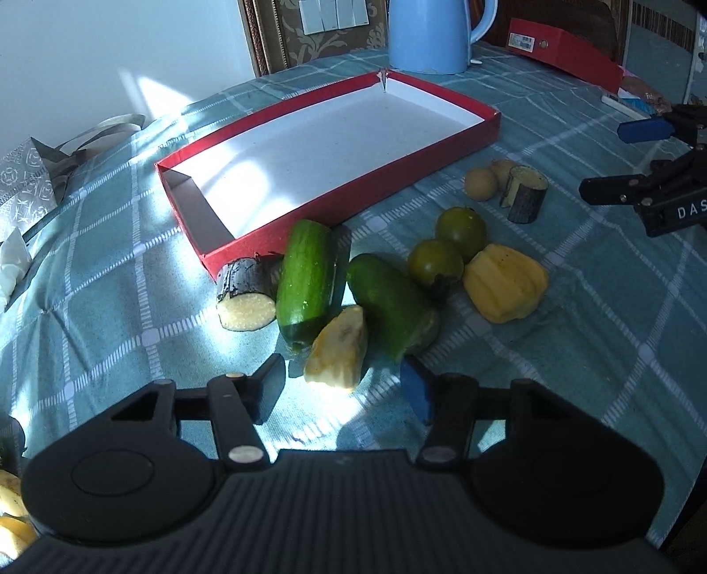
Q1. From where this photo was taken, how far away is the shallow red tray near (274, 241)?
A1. 8.2 in

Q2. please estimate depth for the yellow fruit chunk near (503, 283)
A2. 6.8 in

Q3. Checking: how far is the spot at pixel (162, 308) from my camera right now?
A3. 8.1 in

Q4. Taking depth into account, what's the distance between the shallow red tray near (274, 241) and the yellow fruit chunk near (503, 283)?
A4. 5.6 in

